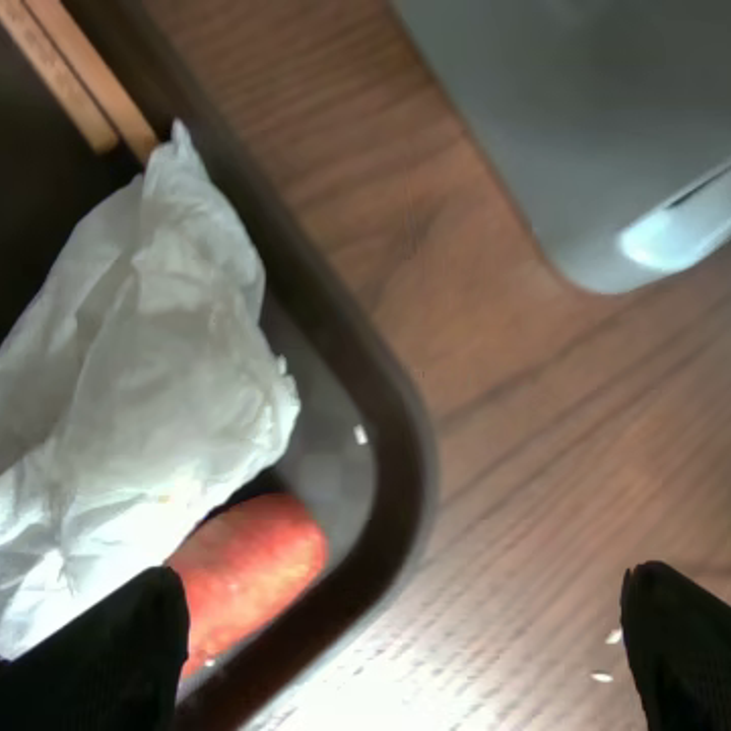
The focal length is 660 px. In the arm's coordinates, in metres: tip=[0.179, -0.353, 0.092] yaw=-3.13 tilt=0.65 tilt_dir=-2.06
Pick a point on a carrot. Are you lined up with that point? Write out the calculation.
Carrot: at (246, 561)
Going straight down, the gripper lands at: (301, 531)
Offset right in the picture ≈ -0.013 m
Offset up in the picture ≈ -0.006 m
Picture right, in the arm's axes = (cos(yaw), sin(yaw)) = (cos(-3.13), sin(-3.13)) = (-1.000, -0.012)
Picture up, in the arm's axes = (-sin(yaw), cos(yaw)) = (0.012, -1.000)
Move = offset right × picture right + offset up × picture up = -0.013 × (-1.000, -0.012) + (-0.006) × (0.012, -1.000) = (0.013, 0.006) m
Target = tip + move = (0.179, -0.353) + (0.013, 0.006) = (0.192, -0.347) m
Distance to move = √(0.013² + 0.006²) = 0.014 m
Lined up (within 0.02 m)? 0.014 < 0.02, so yes
